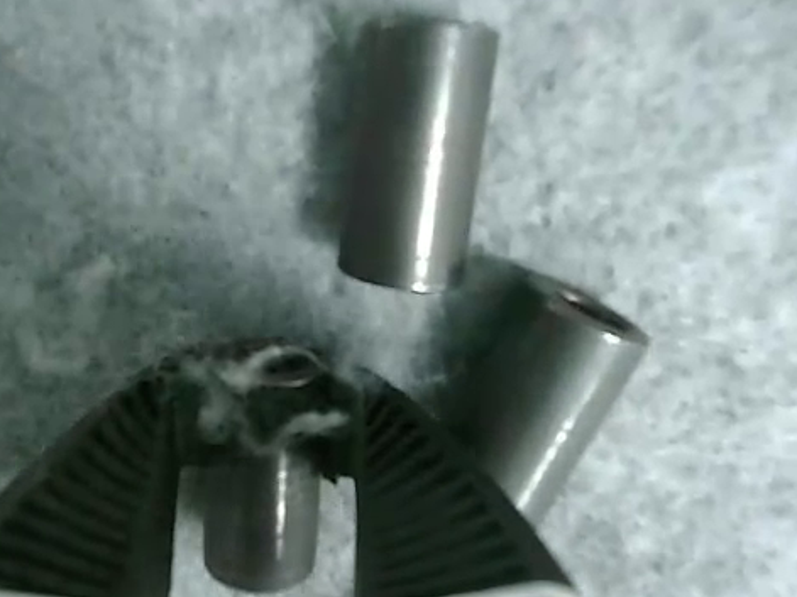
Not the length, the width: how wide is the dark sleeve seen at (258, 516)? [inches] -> I'd put it at 0.6 inches.
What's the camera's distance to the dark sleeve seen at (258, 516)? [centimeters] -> Close to 10.7 centimeters.
